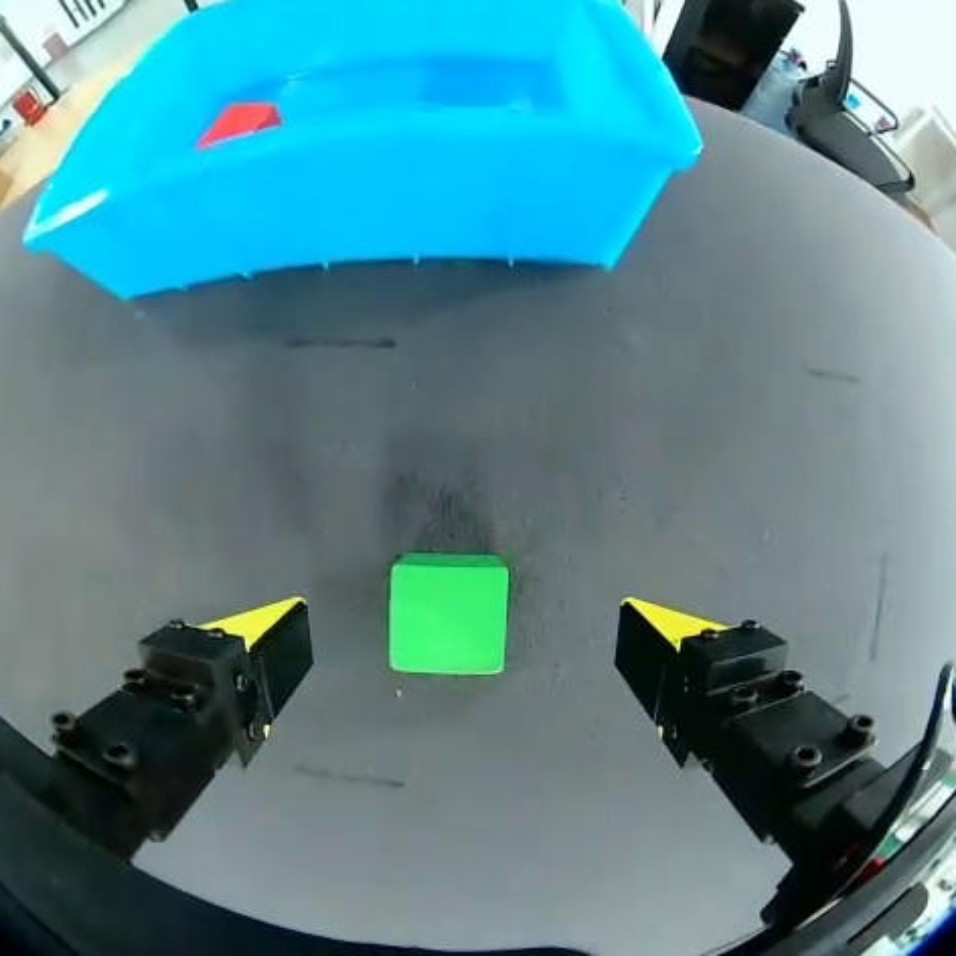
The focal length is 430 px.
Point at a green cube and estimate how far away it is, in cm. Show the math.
Pixel: (448, 616)
Endpoints: (389, 614), (507, 614)
Apparent size = 507 - 389 = 118 px
Actual size ≈ 2.8 cm
Depth = focal length × actual size / apparent size = 430 × 2.8 / 118 = 10.2 cm
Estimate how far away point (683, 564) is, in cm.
12.8
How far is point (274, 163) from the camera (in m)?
0.081
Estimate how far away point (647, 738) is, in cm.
12.0
